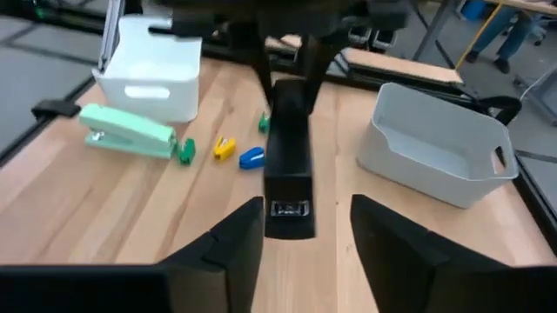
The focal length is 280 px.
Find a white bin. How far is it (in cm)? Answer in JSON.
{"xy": [430, 140], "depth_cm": 48.9}
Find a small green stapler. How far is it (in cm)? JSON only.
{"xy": [124, 131], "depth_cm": 36.2}
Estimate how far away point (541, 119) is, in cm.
233.1
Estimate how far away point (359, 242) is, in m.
0.10
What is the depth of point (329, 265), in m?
0.32
